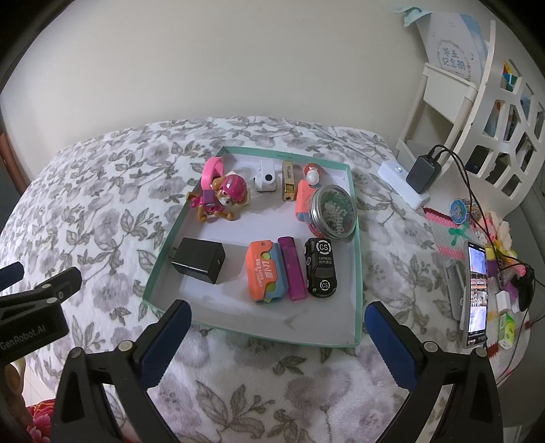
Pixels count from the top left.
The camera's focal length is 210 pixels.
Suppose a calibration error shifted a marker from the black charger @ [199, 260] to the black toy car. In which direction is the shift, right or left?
Right

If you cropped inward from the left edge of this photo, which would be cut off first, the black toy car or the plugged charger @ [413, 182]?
The black toy car

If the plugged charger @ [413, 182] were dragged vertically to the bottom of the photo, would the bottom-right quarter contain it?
Yes

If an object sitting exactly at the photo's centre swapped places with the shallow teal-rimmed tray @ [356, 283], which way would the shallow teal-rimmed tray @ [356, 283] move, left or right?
Left

